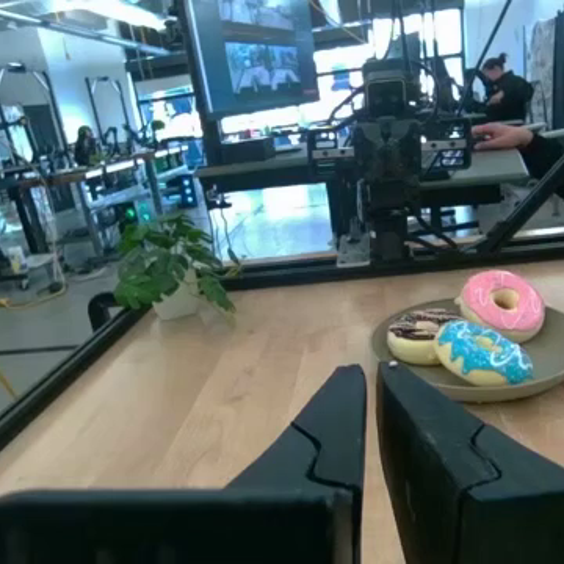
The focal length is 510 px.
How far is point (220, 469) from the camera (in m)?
0.367
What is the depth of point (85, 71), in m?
4.313
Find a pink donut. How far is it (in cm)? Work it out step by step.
Location: (498, 300)
Edge pixels: (466, 284), (542, 321)
Size in the image = √((542 − 466)² + (321 − 284)²) = 85 px
Actual size ≈ 7.7 cm
Depth = focal length × actual size ÷ size in the image = 510 × 7.7 ÷ 85 = 46.2 cm
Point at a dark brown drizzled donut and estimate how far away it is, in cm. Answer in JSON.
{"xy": [404, 329], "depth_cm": 48.7}
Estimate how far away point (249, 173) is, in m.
1.148
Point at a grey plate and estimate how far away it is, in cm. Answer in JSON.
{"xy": [558, 347], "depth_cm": 44.8}
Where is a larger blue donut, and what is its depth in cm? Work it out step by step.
Location: (481, 357)
Edge pixels: (439, 331), (526, 381)
Size in the image = √((526 − 439)² + (381 − 331)²) = 100 px
Actual size ≈ 7.8 cm
Depth = focal length × actual size ÷ size in the image = 510 × 7.8 ÷ 100 = 39.8 cm
